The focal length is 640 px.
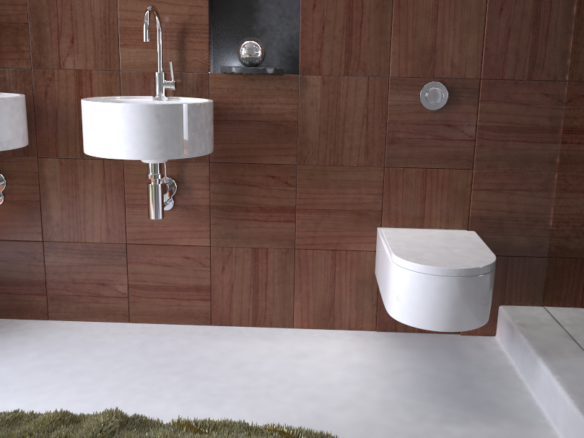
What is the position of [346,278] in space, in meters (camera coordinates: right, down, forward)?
(0.20, 0.22, 2.40)

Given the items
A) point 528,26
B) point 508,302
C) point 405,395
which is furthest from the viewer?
point 508,302

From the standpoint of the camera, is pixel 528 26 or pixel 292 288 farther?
pixel 292 288

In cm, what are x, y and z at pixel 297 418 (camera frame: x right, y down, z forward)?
(1, 57, 184)

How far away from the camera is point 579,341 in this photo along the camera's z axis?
205 centimetres

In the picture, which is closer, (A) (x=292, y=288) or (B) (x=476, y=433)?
(B) (x=476, y=433)

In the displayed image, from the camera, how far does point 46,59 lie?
7.41ft

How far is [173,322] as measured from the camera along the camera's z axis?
247 cm

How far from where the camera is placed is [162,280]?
244cm

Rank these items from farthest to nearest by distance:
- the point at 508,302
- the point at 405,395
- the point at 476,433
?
the point at 508,302
the point at 405,395
the point at 476,433

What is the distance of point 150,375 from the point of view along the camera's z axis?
6.82ft

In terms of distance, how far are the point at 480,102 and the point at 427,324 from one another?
32.9 inches

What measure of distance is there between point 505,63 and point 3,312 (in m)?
2.08

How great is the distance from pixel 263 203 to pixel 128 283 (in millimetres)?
610

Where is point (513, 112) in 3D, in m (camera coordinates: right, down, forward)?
(0.78, -0.37, 2.22)

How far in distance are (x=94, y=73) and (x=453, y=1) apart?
1.27 metres

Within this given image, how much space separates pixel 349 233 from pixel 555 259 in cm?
74

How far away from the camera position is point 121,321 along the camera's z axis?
8.15 feet

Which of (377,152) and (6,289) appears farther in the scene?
(6,289)

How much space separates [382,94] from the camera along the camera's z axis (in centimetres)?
224

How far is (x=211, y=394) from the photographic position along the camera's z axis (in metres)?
1.97

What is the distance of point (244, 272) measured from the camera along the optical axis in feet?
7.92

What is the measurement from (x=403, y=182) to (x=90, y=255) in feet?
3.93
